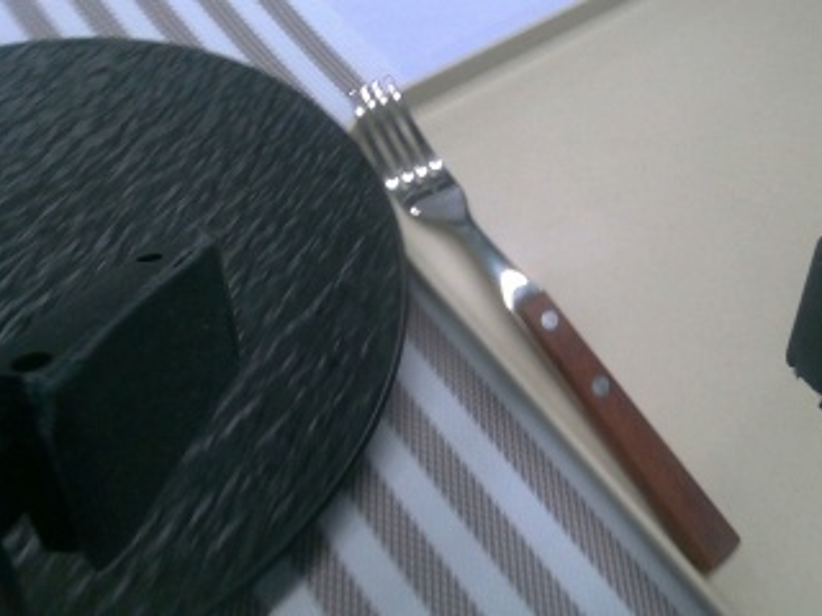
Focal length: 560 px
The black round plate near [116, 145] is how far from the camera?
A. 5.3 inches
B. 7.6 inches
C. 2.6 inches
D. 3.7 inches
B
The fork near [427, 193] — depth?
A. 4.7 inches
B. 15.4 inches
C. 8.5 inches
C
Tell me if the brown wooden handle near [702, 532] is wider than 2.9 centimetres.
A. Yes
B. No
B
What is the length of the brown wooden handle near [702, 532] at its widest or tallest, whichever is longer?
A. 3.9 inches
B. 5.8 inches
A
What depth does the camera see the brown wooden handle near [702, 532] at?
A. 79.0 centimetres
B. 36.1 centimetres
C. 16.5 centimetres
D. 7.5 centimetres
C
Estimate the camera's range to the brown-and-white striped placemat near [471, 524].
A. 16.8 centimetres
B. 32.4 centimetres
A
